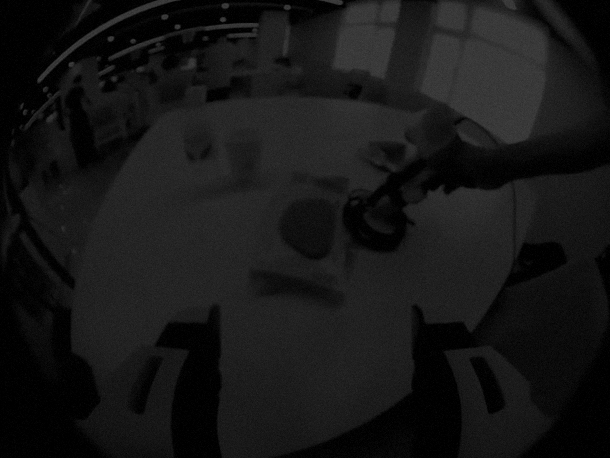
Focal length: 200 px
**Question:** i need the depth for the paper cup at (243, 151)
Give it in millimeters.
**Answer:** About 294 mm.

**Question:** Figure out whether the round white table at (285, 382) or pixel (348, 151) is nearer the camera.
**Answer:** The round white table at (285, 382).

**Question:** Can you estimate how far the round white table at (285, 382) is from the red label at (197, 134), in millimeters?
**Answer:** About 322 mm.

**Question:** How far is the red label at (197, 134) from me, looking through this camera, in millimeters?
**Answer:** About 237 mm.

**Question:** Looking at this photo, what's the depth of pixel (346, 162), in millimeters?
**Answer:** About 446 mm.

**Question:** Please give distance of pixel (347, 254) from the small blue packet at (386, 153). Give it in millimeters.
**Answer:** About 320 mm.

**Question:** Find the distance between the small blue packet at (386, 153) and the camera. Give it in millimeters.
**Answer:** About 452 mm.

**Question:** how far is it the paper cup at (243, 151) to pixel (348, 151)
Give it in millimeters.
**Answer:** About 294 mm.

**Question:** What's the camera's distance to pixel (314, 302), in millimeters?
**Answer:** About 209 mm.

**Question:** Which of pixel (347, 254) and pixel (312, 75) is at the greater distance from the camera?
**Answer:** Pixel (312, 75).

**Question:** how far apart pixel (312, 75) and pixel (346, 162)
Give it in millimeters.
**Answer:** About 2401 mm.

